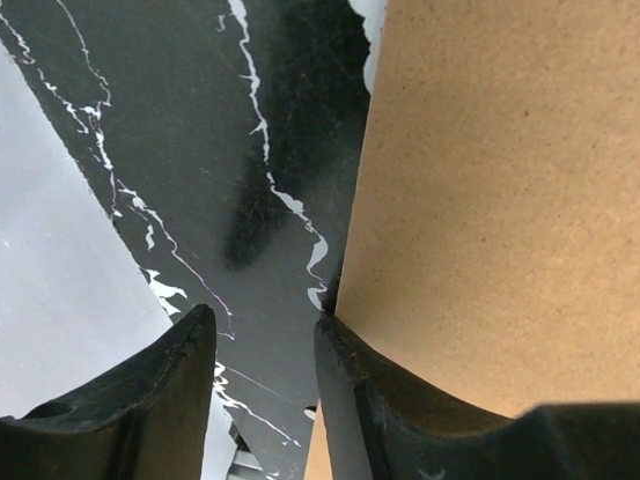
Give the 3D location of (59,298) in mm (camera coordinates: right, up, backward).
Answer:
(-103, -23, -189)

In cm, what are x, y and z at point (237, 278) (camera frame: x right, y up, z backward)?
(-2.4, -1.1, -14.4)

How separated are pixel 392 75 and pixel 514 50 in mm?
19

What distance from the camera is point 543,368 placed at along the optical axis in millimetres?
140

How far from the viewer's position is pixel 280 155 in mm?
105

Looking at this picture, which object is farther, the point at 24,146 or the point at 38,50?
the point at 24,146

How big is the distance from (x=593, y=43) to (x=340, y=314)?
88mm

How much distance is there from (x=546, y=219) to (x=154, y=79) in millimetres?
84

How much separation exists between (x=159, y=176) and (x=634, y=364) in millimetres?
127

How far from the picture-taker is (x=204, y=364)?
0.12 m

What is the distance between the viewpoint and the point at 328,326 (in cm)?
12.5

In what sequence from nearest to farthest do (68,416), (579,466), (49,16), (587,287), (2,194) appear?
(579,466) → (68,416) → (49,16) → (587,287) → (2,194)

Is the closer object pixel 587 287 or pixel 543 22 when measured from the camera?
pixel 543 22

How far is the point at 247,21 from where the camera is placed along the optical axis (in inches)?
3.34

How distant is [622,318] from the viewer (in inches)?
4.73

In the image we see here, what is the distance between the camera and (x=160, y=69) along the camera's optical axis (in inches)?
3.79

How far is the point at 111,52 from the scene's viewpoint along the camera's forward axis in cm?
9.6

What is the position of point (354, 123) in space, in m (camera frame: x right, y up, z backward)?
(0.006, 0.022, -0.095)

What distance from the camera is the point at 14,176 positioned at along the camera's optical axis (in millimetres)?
164

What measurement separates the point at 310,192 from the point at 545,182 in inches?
1.83

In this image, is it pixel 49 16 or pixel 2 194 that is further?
pixel 2 194

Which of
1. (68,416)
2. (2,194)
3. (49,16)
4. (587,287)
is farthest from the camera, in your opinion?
(2,194)

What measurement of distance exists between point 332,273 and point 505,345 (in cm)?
5.0
